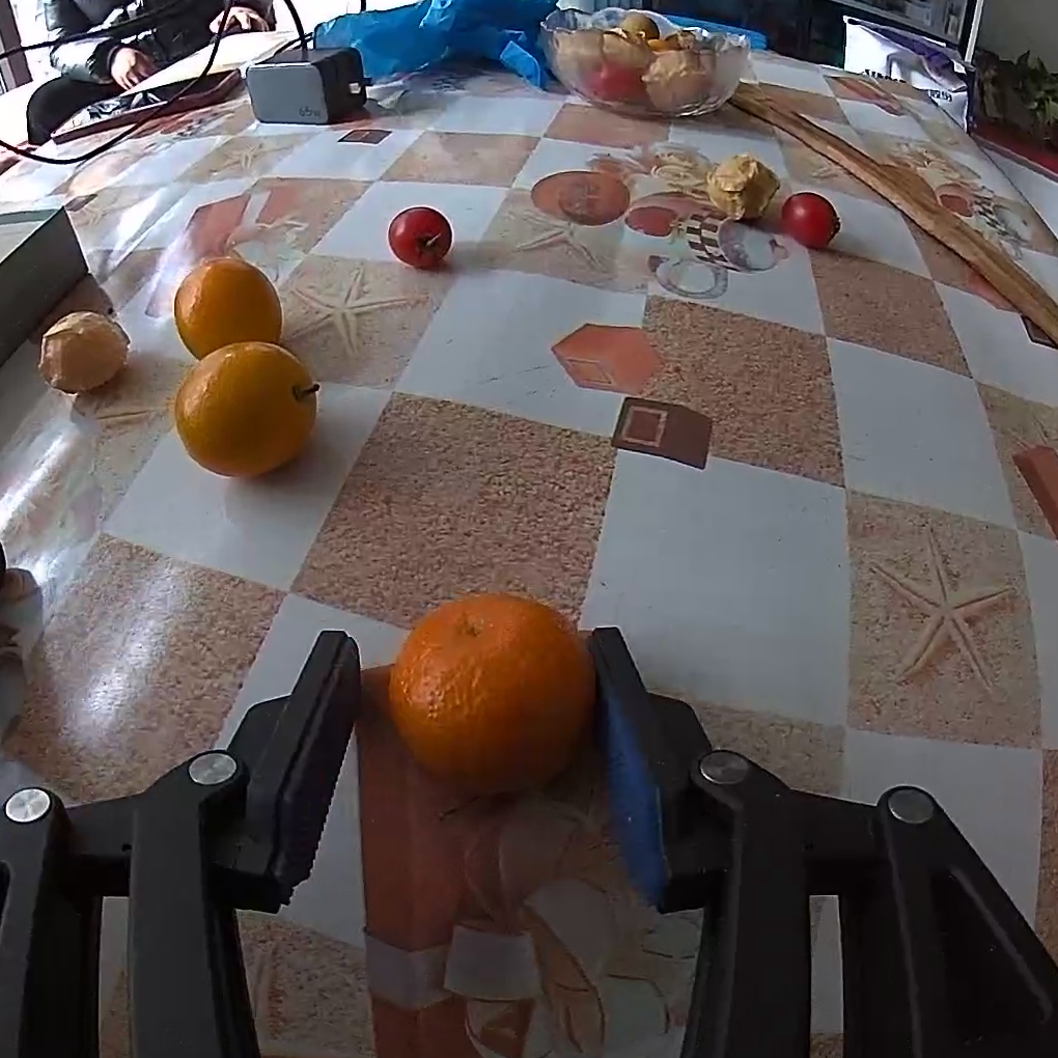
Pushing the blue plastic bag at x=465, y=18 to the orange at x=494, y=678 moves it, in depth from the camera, closer
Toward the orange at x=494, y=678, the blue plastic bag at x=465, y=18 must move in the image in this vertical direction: down.
